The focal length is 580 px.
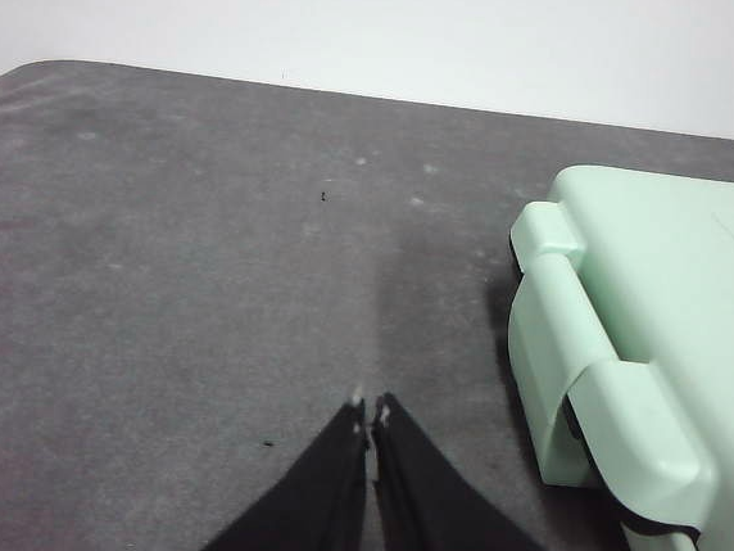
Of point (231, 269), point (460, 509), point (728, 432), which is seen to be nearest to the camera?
point (460, 509)

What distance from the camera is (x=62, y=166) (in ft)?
1.47

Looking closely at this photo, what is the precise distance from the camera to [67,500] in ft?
0.73

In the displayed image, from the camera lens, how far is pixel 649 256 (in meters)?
0.25

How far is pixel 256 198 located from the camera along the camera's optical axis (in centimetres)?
44.2

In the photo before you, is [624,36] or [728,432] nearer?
[728,432]

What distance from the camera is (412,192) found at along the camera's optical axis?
0.49m

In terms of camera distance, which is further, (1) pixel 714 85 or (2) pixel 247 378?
(1) pixel 714 85

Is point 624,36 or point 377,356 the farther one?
point 624,36

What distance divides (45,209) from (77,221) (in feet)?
0.09

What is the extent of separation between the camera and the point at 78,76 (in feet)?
2.07

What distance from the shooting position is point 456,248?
41.5 centimetres

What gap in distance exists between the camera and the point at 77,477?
0.23 meters

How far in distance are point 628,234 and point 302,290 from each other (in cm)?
18.2

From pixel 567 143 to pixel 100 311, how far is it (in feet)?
1.66

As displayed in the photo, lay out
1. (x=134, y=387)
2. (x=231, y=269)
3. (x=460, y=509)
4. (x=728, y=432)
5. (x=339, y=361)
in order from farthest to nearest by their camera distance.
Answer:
(x=231, y=269) → (x=339, y=361) → (x=134, y=387) → (x=728, y=432) → (x=460, y=509)

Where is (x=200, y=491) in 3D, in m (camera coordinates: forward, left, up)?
(0.233, 0.066, -0.086)

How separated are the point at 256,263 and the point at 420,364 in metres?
0.13

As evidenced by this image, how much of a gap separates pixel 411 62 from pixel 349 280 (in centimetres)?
39.7

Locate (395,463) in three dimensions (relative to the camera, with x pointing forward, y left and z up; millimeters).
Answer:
(90, -4, -29)

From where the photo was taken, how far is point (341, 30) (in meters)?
0.65

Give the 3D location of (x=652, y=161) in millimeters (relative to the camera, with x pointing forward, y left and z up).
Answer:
(614, -300, 120)

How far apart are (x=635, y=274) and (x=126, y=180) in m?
0.36
